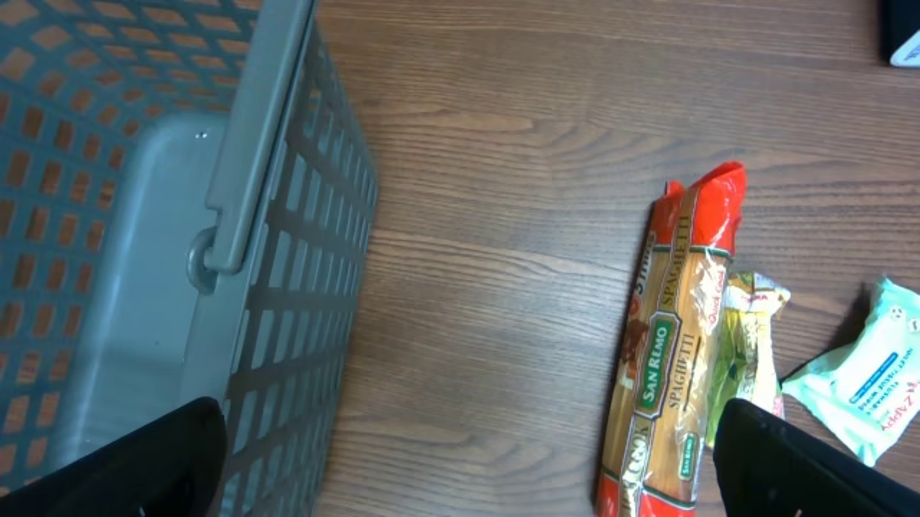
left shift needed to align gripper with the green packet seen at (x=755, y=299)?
No

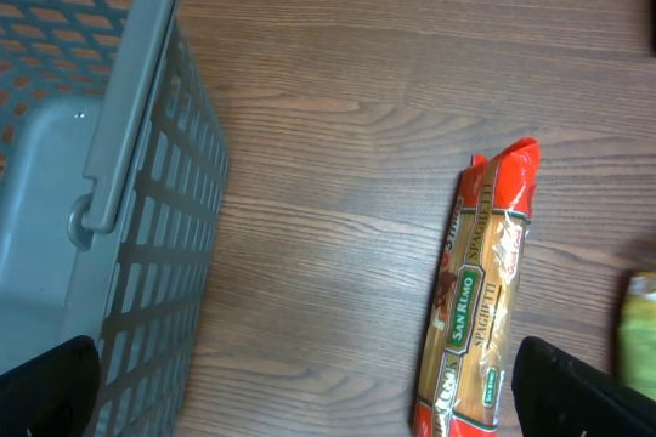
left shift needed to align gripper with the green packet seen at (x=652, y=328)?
No

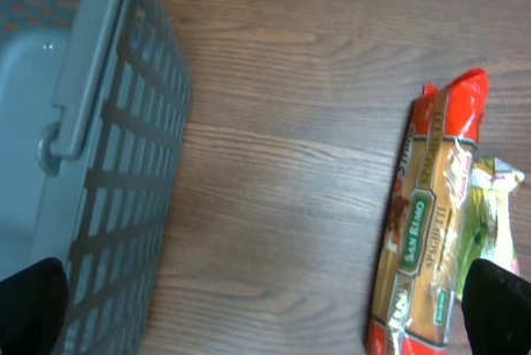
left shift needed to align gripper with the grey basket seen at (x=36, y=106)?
Yes

